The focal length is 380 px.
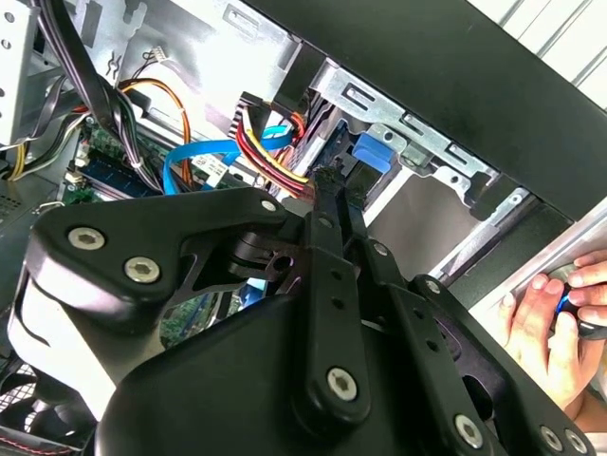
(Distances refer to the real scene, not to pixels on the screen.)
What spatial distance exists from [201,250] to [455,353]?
74 mm

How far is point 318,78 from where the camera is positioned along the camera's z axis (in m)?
0.132

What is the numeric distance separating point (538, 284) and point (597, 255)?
2.30 inches

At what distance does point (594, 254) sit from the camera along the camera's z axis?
14.17 inches

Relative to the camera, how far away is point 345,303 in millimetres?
84

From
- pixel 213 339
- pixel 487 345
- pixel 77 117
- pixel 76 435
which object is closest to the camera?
pixel 213 339

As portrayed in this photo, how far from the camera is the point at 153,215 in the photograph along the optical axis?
85mm

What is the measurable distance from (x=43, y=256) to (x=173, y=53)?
265 millimetres

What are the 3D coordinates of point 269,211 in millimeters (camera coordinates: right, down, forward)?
(-10, -4, 112)

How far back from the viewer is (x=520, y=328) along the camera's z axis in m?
0.384

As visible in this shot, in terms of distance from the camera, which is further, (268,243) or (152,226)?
(268,243)

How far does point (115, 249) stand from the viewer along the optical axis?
0.071 m

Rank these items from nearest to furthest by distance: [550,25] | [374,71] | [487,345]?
[487,345]
[374,71]
[550,25]

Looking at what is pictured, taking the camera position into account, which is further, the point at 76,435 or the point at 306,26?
the point at 76,435

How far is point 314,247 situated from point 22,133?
8.50 inches

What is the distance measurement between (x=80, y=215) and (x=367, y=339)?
0.067 meters

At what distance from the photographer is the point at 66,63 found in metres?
0.171

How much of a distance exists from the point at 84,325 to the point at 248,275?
0.166ft

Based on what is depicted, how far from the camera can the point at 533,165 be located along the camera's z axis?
140mm

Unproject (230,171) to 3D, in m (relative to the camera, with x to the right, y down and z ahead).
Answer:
(-0.059, -0.046, 0.314)

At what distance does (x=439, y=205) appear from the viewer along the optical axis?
0.773 ft

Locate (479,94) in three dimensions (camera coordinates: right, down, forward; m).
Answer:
(0.061, -0.045, 0.128)

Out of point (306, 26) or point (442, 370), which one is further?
point (306, 26)
